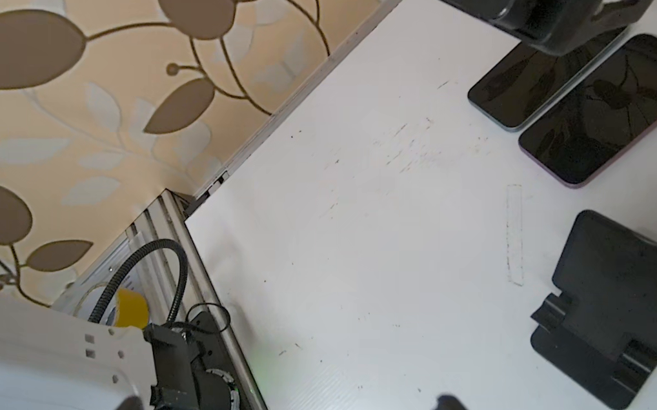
Q: Say the depth of pixel (164, 49).
A: 20.4 inches.
Q: depth from camera for pixel (435, 379)
A: 15.6 inches.
Q: Pixel (311, 7) — depth?
A: 23.2 inches.
Q: Pick the nearer of pixel (479, 169) and pixel (68, 390).
A: Pixel (68, 390).
Q: Based on this photo, what's the distance between pixel (479, 169) and pixel (164, 49)?
A: 15.3 inches.
Q: how about pixel (249, 399), is it farther than 35 inches from the camera
Yes or no?
A: No.
